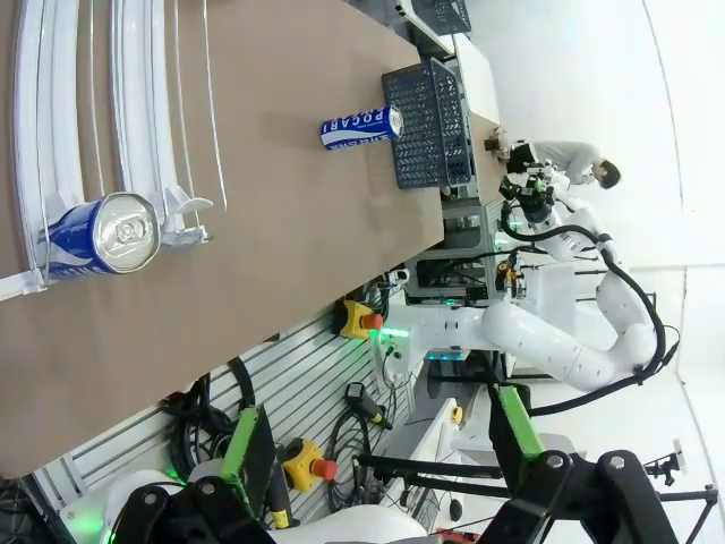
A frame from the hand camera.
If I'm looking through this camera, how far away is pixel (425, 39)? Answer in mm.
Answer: 1357mm from the camera.
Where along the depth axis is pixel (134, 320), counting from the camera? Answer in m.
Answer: 0.365m, roughly.
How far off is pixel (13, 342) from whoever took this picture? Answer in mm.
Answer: Roughly 249mm.
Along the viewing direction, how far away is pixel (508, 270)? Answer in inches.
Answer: 102.4in.
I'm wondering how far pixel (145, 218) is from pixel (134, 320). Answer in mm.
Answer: approx 174mm
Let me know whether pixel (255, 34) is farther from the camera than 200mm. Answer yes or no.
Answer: Yes.
